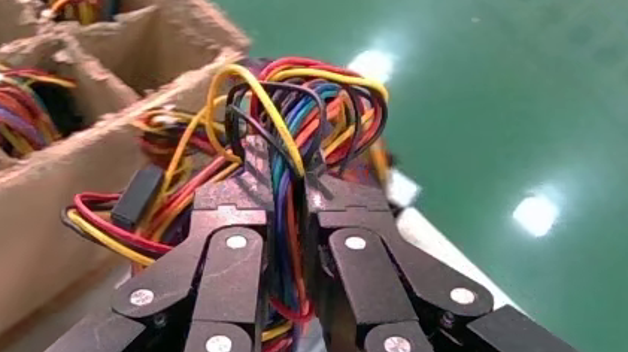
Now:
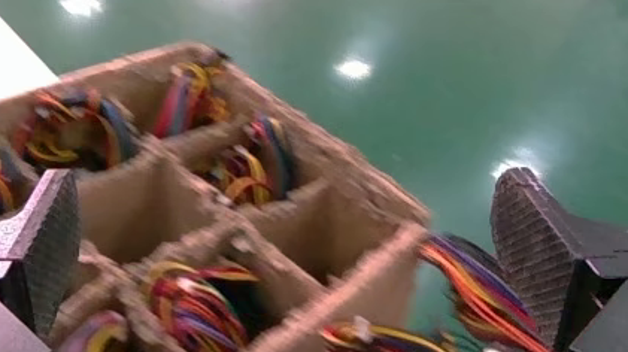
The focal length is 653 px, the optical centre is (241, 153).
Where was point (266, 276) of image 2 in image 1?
[83, 84]
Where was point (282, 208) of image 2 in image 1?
[107, 27]
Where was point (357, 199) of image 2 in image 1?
[180, 24]
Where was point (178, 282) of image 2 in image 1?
out of view
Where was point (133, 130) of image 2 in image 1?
out of view
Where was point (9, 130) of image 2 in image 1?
out of view
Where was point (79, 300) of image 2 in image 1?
out of view
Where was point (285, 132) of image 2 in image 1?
out of view
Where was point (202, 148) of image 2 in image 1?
out of view
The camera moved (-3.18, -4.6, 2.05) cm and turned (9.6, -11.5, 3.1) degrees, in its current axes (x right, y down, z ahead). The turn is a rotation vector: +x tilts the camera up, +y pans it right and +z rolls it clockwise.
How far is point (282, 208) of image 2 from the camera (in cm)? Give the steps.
In image 1: (107, 27)
Lens distortion: small
Corrected for the turn = (107, 27) rotated by (-9.6, 11.5, -3.1) degrees = (238, 143)
Disparity in y = 143 - 208 = -65 px
Pixels from centre = 143 - 153 = -10 px
Depth = (focal length · move down - pixels from centre · move ahead) / disparity = (653 · (-4.6) - (-10) · 2.05) / (-65) = (-3003.8 - (-20.5)) / (-65) = -2983.3 / (-65) = 45.9 cm
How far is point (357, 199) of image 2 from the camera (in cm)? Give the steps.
In image 1: (180, 24)
Lens distortion: small
Corrected for the turn = (180, 24) rotated by (-9.6, 11.5, -3.1) degrees = (308, 135)
Disparity in y = 135 - 199 = -64 px
Pixels from centre = 135 - 153 = -18 px
Depth = (focal length · move down - pixels from centre · move ahead) / disparity = (653 · (-4.6) - (-18) · 2.05) / (-64) = (-3003.8 - (-36.9)) / (-64) = -2966.9 / (-64) = 46.4 cm
